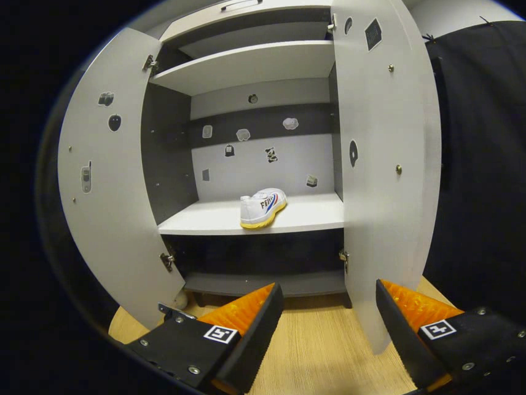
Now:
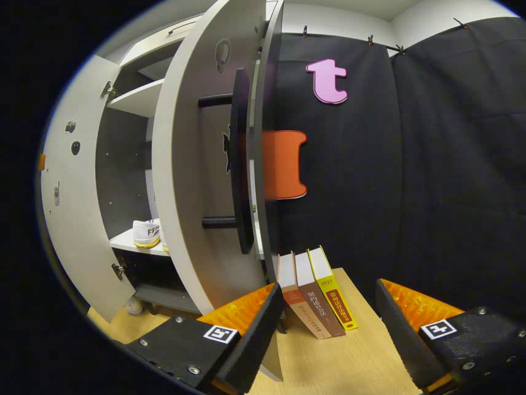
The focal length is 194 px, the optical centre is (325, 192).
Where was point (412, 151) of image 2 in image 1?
[450, 132]
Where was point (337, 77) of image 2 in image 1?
hidden
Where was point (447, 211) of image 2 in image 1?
[482, 188]
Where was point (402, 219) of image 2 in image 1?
[442, 196]
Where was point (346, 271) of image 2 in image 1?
hidden
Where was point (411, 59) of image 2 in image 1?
[442, 48]
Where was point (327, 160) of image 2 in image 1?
hidden
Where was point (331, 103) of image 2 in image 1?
hidden
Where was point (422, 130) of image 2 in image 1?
[459, 114]
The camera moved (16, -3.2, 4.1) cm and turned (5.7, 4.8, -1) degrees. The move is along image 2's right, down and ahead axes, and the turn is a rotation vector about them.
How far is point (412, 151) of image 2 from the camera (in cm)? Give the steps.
Same point in image 1: (450, 132)
Lens distortion: too large to triangulate
Depth ≈ 84.2 cm
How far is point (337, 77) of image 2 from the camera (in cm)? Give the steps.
Same point in image 1: hidden, so can't triangulate
Depth ≈ 79.5 cm
